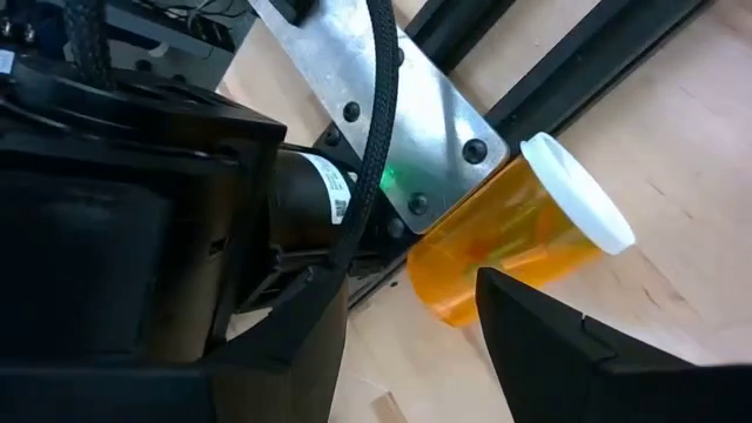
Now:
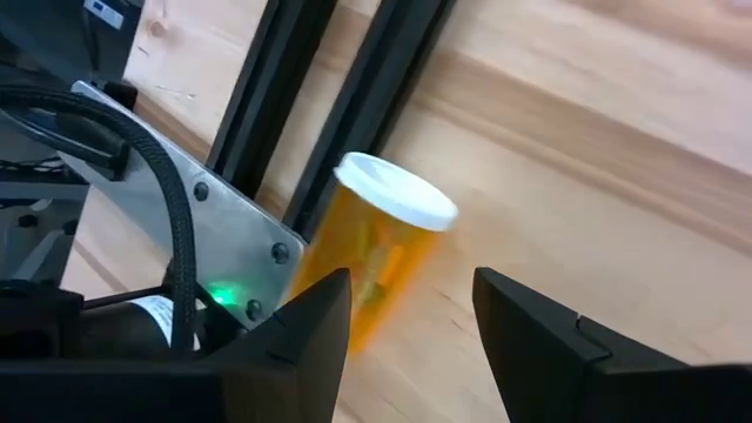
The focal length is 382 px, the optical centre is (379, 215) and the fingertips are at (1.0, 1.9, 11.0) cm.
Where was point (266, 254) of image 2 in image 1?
[456, 147]
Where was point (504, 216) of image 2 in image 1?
out of view
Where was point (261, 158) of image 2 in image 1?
[471, 36]
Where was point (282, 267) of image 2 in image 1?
[472, 167]
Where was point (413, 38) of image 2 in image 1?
out of view
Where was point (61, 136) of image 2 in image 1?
out of view
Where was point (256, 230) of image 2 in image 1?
[452, 118]
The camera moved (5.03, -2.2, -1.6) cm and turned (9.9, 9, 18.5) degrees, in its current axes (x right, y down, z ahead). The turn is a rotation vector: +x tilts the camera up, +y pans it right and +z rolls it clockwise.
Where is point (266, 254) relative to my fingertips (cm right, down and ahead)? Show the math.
Match in image 1: (456, 147)
Lens distortion: small
Corrected for the turn = (456, 147) rotated by (-9.9, -9, -18.5) degrees = (381, 203)
Disparity in x = 381 - 266 = 115 px
Pixels from centre = 381 - 379 = 2 px
Depth = (focal length × move right - pixels from centre × move ahead) / disparity = (382 × 5.03 - 2 × (-1.6)) / 115 = (1921.46 - (-3.2)) / 115 = 1924.66 / 115 = 16.7 cm
Right of the camera = (x - centre x) × depth / focal length = (266 - 379) × 16.7 / 382 = -4.9 cm
Down from the camera = (y - centre y) × depth / focal length = (254 - 215) × 16.7 / 382 = 1.7 cm
From the fingertips = (right, down, depth) - fingertips = (-4.9, 1.7, 16.7) - (1.0, 1.9, 11.0) = (-5.9, -0.2, 5.7) cm
Would the fingertips close on that exact spot? no
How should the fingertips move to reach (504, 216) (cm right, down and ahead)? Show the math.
Match in image 1: out of view, so can't triangulate
Estimated depth ≈ 14.9 cm
Right of the camera = (x - centre x) × depth / focal length = (504 - 379) × 14.9 / 382 = 4.9 cm
Down from the camera = (y - centre y) × depth / focal length = (216 - 215) × 14.9 / 382 = 0.0 cm
From the fingertips = (right, down, depth) - fingertips = (4.9, 0.0, 14.9) - (1.0, 1.9, 11.0) = (3.9, -1.9, 3.9) cm
Would the fingertips close on that exact spot? no
